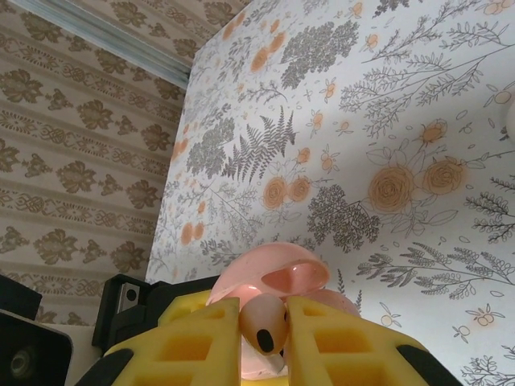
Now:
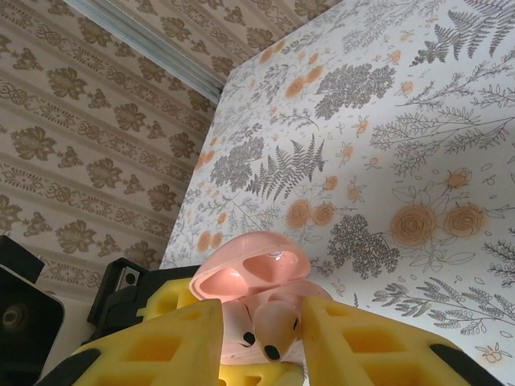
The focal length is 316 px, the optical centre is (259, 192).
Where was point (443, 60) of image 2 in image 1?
[407, 5]
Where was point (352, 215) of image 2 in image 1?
[328, 187]
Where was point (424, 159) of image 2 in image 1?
[396, 116]
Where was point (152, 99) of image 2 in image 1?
[117, 93]
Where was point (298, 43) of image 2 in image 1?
[258, 11]
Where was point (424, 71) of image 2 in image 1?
[388, 21]
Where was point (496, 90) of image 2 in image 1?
[466, 28]
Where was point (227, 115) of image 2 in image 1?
[196, 99]
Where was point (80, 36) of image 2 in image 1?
[26, 34]
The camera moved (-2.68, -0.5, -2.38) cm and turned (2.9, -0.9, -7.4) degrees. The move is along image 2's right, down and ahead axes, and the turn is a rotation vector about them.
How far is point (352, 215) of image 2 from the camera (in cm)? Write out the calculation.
Same point in image 1: (328, 187)
Lens distortion: small
Corrected for the turn = (328, 187) rotated by (-2.9, 0.9, 7.4) degrees = (332, 212)
Shift in x = 332 - 352 = -20 px
Pixels from centre = 332 - 259 = 73 px
Depth = (focal length · move right - pixels from centre · move ahead) / shift = (316 · (-2.68) - 73 · (-2.38)) / (-20) = (-846.88 - (-173.74)) / (-20) = -673.14 / (-20) = 33.7 cm
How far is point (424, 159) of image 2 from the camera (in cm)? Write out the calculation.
Same point in image 1: (396, 116)
Lens distortion: small
Corrected for the turn = (396, 116) rotated by (-2.9, 0.9, 7.4) degrees = (408, 151)
Shift in x = 408 - 424 = -16 px
Pixels from centre = 408 - 259 = 149 px
Depth = (focal length · move right - pixels from centre · move ahead) / shift = (316 · (-2.68) - 149 · (-2.38)) / (-16) = (-846.88 - (-354.62)) / (-16) = -492.26 / (-16) = 30.8 cm
